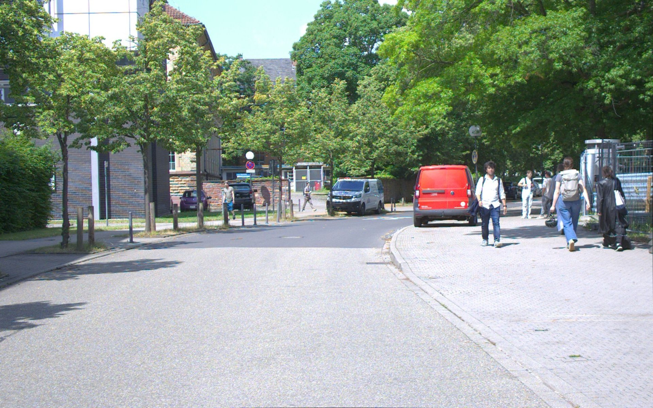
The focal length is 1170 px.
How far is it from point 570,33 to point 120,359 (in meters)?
32.2

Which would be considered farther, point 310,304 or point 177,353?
point 310,304

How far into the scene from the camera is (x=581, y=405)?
7927mm

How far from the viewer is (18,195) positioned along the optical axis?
36.8m

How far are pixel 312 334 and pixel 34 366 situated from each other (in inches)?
115

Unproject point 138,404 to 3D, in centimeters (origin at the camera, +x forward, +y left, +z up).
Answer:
(797, 127, -139)

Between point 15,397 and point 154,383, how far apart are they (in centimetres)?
106

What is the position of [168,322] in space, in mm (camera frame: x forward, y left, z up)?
(12590, 1679, -1311)

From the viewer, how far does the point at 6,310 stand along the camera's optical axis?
47.5ft

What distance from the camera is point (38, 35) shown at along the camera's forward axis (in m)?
18.6

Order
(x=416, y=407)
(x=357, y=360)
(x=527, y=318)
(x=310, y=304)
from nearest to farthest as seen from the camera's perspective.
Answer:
(x=416, y=407), (x=357, y=360), (x=527, y=318), (x=310, y=304)

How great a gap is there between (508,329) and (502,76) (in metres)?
34.5

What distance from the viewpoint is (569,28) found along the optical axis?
37.4m

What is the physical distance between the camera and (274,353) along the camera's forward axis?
10309mm

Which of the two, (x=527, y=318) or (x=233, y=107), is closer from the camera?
(x=527, y=318)

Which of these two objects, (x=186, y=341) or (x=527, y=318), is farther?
(x=527, y=318)

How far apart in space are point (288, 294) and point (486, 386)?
23.5 ft

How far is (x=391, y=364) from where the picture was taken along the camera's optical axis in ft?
31.8

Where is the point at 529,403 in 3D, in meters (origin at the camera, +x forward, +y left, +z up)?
(8.03, -1.41, -1.39)

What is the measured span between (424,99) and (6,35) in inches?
1078

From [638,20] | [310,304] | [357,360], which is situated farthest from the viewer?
[638,20]

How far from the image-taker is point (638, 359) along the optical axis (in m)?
9.66

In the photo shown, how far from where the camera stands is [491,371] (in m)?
9.37
